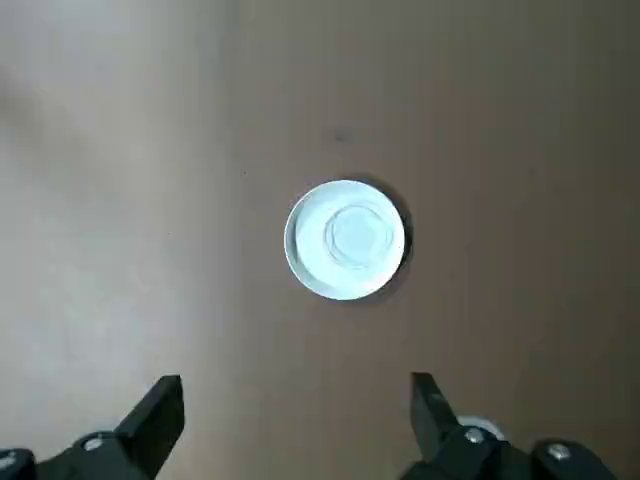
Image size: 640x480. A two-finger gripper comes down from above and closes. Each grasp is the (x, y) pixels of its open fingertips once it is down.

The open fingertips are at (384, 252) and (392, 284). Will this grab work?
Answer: No

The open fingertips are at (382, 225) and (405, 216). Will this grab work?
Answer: Yes

